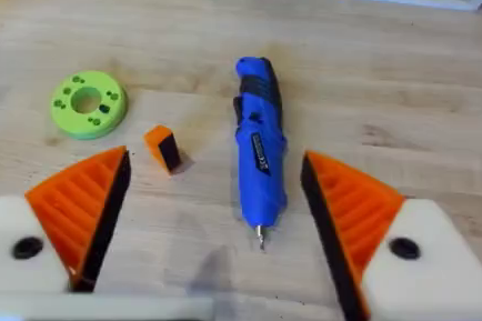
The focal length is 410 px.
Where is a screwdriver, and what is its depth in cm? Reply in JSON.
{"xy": [258, 101], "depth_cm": 46.0}
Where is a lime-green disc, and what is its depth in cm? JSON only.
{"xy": [89, 101], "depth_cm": 50.8}
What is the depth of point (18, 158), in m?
0.488
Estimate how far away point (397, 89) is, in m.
0.501
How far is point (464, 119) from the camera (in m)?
0.480
